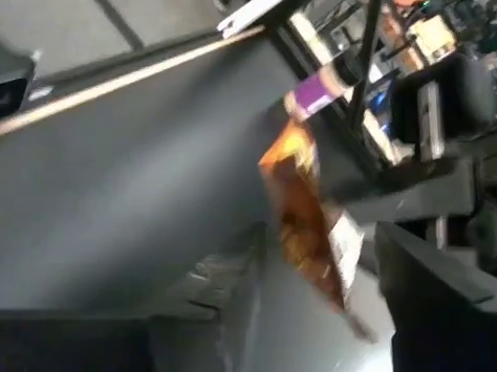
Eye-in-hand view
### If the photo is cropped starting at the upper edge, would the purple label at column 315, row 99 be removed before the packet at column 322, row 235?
yes

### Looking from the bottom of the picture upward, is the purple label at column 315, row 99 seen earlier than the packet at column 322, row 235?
no

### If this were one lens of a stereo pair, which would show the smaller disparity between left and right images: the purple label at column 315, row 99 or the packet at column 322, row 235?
the purple label

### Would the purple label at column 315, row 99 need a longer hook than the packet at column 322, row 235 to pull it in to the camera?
yes

